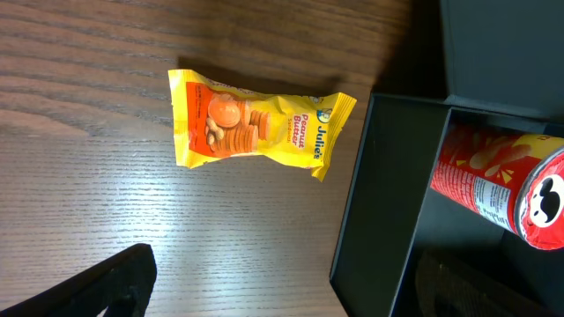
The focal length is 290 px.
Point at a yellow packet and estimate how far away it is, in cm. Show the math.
Pixel: (233, 121)
Endpoints: (174, 116), (335, 141)
Size in pixels = √((335 − 174)² + (141 − 116)²) = 163 px
Physical size ≈ 11.2 cm
Depth = focal length × physical size / size in pixels = 290 × 11.2 / 163 = 19.9 cm
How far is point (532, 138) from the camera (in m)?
0.18
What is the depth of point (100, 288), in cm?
6.9
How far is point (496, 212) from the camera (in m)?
0.18
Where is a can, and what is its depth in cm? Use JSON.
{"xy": [498, 174], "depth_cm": 17.9}
